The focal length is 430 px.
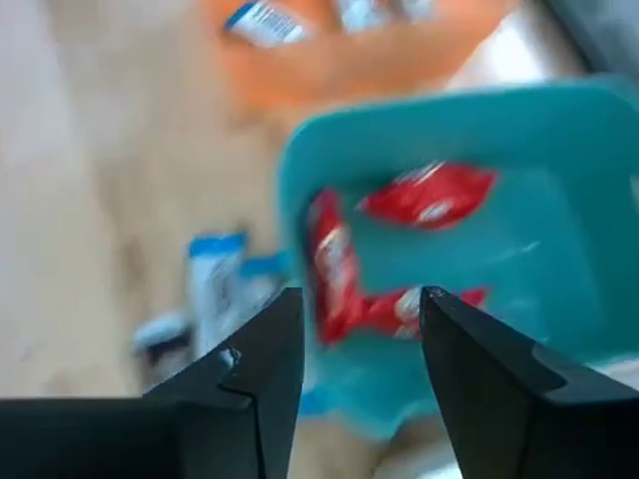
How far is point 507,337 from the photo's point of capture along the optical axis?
79mm

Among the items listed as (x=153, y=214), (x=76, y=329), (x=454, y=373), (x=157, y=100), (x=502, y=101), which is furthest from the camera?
(x=157, y=100)

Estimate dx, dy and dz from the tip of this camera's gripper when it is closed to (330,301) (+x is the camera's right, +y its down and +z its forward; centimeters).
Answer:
(-0.8, 1.4, 12.0)

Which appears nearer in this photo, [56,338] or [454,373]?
[454,373]

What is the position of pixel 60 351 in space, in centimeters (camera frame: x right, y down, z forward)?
(-14.1, 6.1, 24.0)

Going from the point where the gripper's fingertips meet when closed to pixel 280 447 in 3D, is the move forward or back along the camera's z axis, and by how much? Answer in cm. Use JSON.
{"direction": "back", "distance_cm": 3.3}

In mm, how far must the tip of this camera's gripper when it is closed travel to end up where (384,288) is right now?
152

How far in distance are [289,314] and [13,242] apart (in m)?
0.240

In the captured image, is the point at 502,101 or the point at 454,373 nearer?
the point at 454,373

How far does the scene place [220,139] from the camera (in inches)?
11.25

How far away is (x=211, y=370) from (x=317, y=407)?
18.3cm

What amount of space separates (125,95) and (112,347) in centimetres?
16.3

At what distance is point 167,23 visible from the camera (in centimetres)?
31.1

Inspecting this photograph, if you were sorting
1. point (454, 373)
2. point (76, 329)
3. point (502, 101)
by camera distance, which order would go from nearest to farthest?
point (454, 373), point (502, 101), point (76, 329)

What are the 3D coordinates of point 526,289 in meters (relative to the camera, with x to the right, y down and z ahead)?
(0.128, 0.031, 0.266)

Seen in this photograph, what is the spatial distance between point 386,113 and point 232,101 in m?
0.126

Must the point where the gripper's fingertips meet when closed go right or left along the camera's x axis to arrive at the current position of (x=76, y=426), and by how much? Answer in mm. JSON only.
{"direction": "left", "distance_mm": 33}

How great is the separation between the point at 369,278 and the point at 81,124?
0.681 feet

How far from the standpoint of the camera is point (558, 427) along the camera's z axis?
5.6 cm

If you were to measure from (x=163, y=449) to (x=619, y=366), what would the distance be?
230mm

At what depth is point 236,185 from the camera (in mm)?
277

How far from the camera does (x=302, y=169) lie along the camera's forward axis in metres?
0.221

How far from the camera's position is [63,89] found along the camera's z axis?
0.289 m

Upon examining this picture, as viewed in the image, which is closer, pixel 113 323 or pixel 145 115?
pixel 113 323

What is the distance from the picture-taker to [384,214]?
0.254 m

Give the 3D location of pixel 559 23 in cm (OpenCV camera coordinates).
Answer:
(18.6, -16.8, 32.8)

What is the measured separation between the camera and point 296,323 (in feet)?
0.276
